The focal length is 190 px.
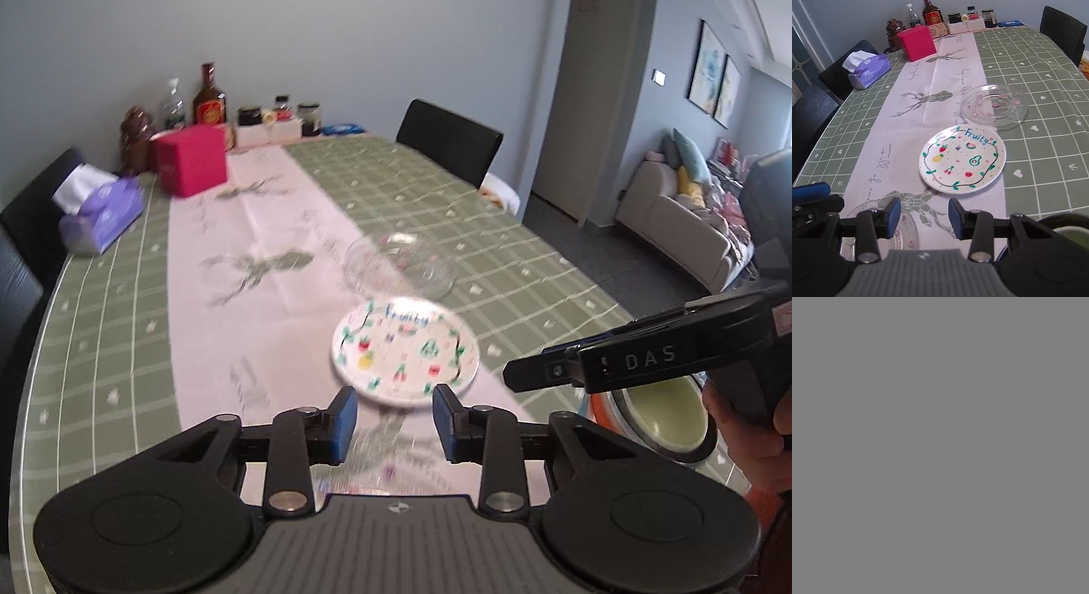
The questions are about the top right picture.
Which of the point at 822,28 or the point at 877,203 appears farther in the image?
the point at 822,28

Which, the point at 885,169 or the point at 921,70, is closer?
the point at 885,169

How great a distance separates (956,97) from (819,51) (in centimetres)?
124.1

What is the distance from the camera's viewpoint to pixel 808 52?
1.052 metres

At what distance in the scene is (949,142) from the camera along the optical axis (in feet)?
1.192

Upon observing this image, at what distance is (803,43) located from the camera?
986mm

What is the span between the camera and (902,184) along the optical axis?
0.331m

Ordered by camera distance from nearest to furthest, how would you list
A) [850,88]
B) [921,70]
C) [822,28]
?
1. [921,70]
2. [850,88]
3. [822,28]

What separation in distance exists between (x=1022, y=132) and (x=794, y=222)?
36.1 centimetres

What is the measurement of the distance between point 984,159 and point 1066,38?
0.590 m

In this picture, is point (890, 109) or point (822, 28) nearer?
point (890, 109)

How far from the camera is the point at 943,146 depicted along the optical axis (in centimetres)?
35.9

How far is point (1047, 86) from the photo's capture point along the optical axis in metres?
0.411

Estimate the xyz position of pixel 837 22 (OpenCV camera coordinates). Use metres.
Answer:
(-0.637, -0.830, 0.914)

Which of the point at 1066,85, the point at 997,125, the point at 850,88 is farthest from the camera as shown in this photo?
the point at 850,88

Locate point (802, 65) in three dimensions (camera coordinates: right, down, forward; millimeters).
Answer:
(-1224, -772, 1297)

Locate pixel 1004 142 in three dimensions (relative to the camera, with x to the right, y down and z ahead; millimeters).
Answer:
(115, -12, 335)

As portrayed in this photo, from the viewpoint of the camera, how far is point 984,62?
22.50 inches

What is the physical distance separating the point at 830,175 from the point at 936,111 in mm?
293

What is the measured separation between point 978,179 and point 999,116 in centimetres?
15.9

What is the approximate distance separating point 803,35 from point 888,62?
0.919 m

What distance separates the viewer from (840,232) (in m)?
0.077

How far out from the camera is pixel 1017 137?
1.101 feet
